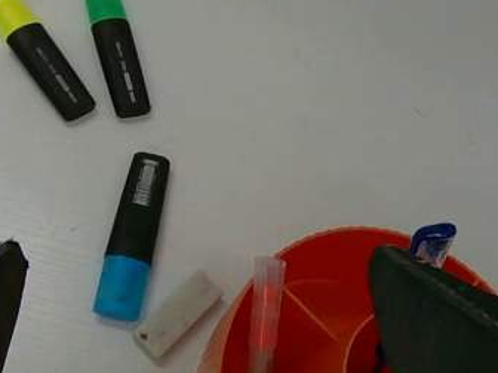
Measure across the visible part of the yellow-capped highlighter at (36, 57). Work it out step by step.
Physical span ~ 2.5 cm
Edges: (26, 66), (55, 44)
Span in the image = sqrt((55 - 26)**2 + (66 - 44)**2) = 36 px
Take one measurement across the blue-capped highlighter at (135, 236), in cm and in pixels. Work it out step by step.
Physical span ~ 2.6 cm
Edges: (111, 231), (156, 241)
Span in the image = sqrt((156 - 111)**2 + (241 - 231)**2) = 46 px
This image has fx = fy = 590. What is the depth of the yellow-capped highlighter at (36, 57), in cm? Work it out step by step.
Distance = focal length * physical span / span in the image = 590 * 2.5 / 36 = 41.0 cm
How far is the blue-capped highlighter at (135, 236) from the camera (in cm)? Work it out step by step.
Distance = focal length * physical span / span in the image = 590 * 2.6 / 46 = 33.3 cm
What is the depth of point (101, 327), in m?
0.322
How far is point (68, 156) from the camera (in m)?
0.368
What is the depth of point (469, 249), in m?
0.385
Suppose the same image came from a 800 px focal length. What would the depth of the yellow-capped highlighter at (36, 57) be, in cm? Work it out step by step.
Distance = focal length * physical span / span in the image = 800 * 2.5 / 36 = 55.6 cm
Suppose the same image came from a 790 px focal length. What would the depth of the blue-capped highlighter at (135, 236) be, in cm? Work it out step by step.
Distance = focal length * physical span / span in the image = 790 * 2.6 / 46 = 44.7 cm
